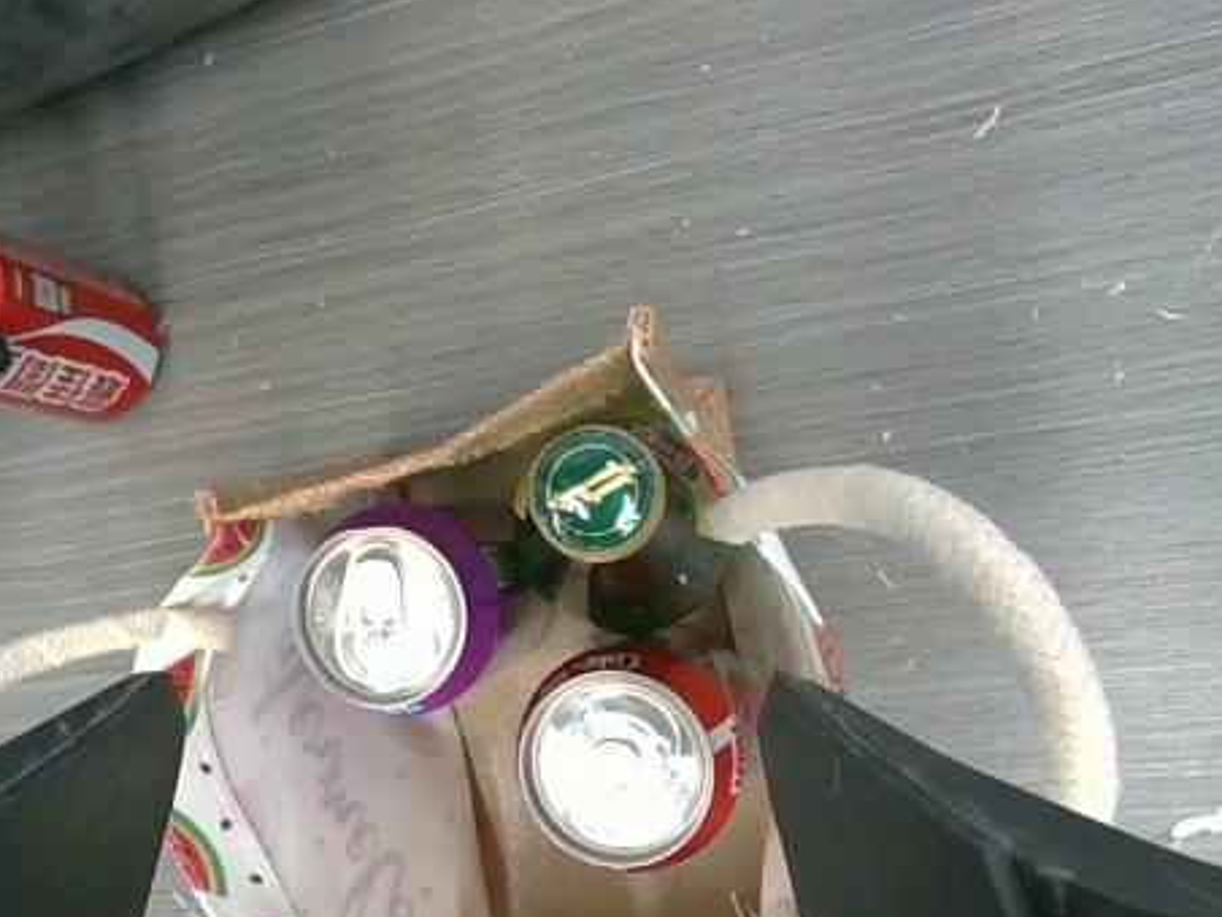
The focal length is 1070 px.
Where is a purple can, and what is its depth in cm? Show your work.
Location: (398, 601)
Endpoints: (296, 608), (504, 608)
Size in the image = 504 - 296 = 208 px
Physical size ≈ 6.2 cm
Depth = focal length × physical size / size in the image = 1070 × 6.2 / 208 = 31.9 cm
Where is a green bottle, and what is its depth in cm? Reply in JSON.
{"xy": [615, 547], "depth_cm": 21.7}
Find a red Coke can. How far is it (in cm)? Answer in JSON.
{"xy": [79, 331], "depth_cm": 41.0}
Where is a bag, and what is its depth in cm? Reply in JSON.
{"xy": [385, 899], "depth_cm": 34.9}
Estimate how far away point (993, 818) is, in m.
0.09
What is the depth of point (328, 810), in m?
0.35
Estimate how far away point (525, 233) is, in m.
0.42
